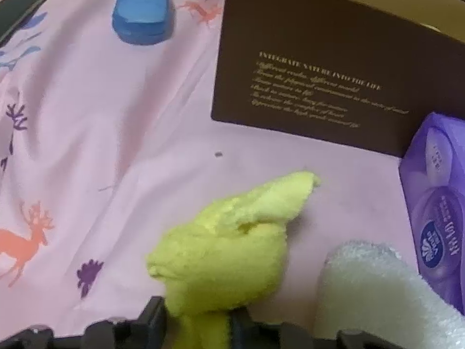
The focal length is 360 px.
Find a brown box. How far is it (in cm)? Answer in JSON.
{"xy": [341, 42], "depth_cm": 17.6}
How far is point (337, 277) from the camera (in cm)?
15.3
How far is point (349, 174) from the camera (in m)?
0.231
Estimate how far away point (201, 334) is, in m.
0.135
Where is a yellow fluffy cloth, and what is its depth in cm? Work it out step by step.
Location: (220, 262)
Endpoints: (148, 255), (271, 292)
Apparent size = √((271 − 148)² + (292 − 255)²) = 128 px
Actual size ≈ 5.2 cm
Distance from the camera = focal length × actual size / apparent size = 360 × 5.2 / 128 = 14.6 cm
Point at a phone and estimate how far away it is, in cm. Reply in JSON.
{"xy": [10, 14], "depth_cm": 35.9}
